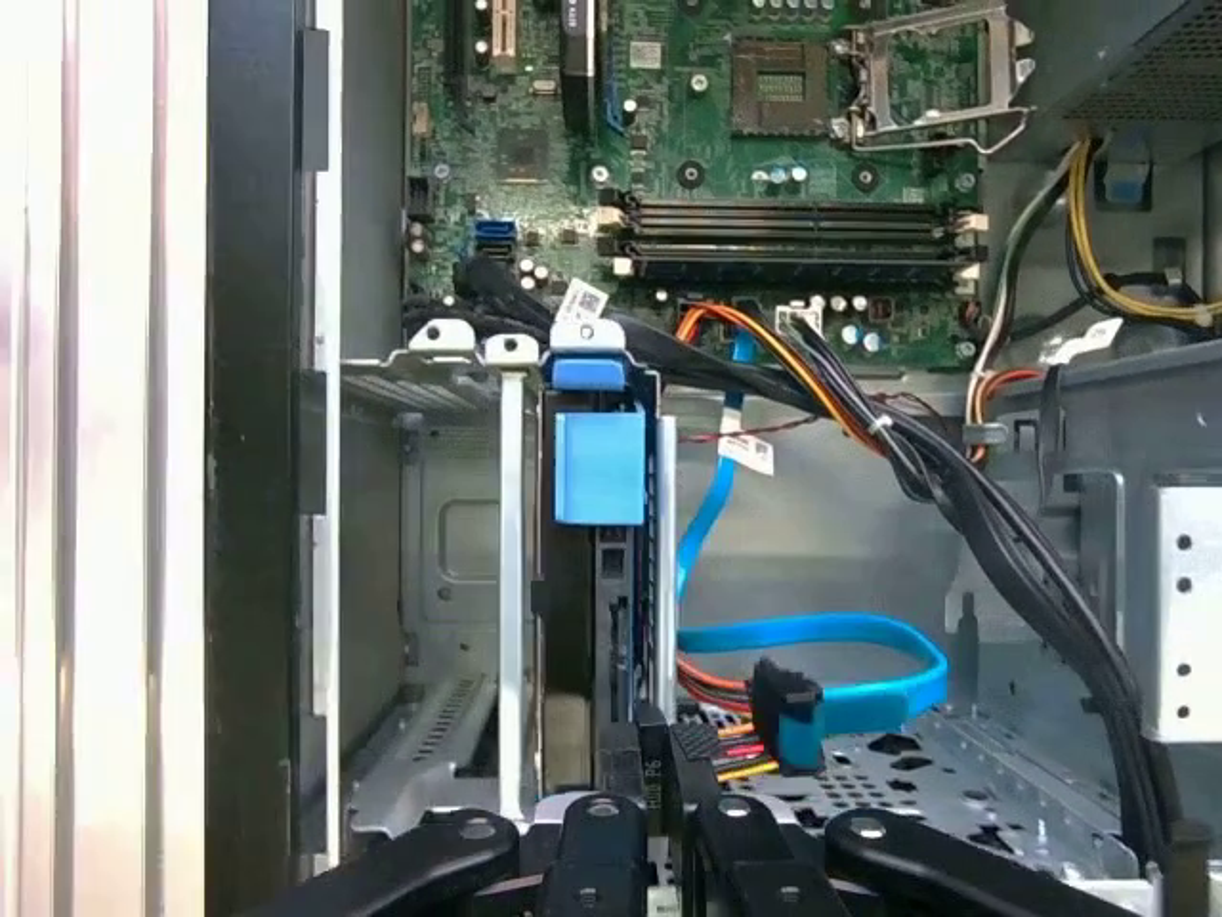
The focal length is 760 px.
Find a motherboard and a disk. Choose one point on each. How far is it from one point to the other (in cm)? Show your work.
Motherboard: pixel (764, 134), depth: about 31.9 cm
Disk: pixel (596, 480), depth: about 17.8 cm
Difference across the image: about 16.0 cm
Depth difference = 31.9 - 17.8 = 14.1 cm
Straight-line distance = sqrt(difference across the image^2 + depth difference^2) = sqrt(16.0^2 + 14.1^2) = 21.3 cm
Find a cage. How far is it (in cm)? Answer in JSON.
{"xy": [461, 575], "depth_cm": 33.3}
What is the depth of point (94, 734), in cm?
33.1
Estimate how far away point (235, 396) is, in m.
0.16
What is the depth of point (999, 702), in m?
0.31
